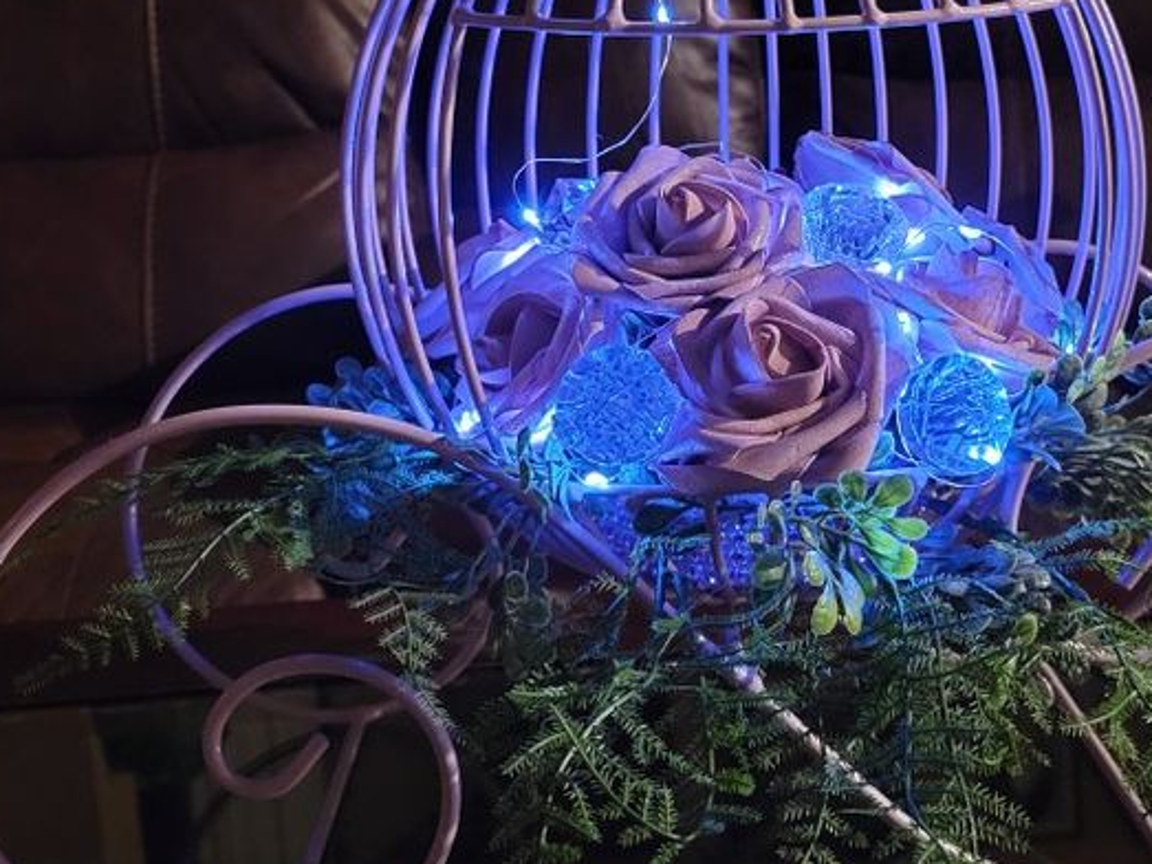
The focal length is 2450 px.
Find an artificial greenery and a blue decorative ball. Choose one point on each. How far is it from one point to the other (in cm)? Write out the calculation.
Artificial greenery: at (798, 638), depth ≈ 71.3 cm
Blue decorative ball: at (615, 411), depth ≈ 74.3 cm
Offset across the image ≈ 8.5 cm
Depth offset = 74.3 − 71.3 = 3.0 cm
Straight-line distance = √(offset across the image² + depth offset²) = √(8.5² + 3.0²) = 9.0 cm
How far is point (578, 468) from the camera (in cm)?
74.5
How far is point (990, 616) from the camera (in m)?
0.71
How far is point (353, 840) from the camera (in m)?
0.83
